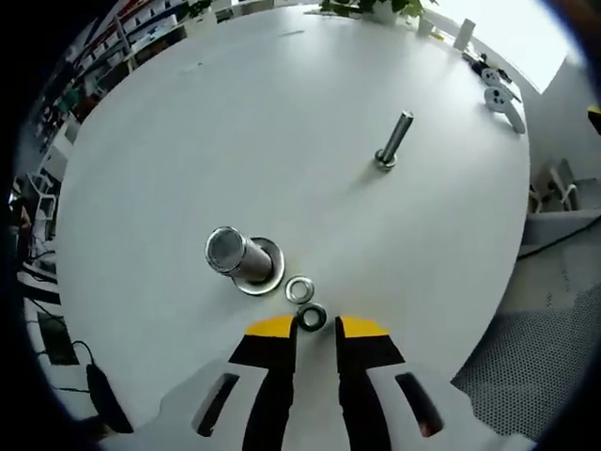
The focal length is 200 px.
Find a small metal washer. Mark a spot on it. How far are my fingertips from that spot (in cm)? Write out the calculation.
Where the fingertips would meet: at (309, 306), depth ≈ 12.4 cm
Small metal washer: at (299, 279), depth ≈ 13.3 cm
Forward = object depth - fingertip depth = 13.3 - 12.4 = 0.9 cm
Right of the fingertips ≈ -0.7 cm
Down from the fingertips ≈ -1.7 cm
Straight-line distance = √(forward² + right² + down²) = √(0.9² + (-0.7)² + (-1.7)²) = 2.0 cm
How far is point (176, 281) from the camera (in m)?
0.129
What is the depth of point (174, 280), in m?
0.129
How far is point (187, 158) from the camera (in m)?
0.165
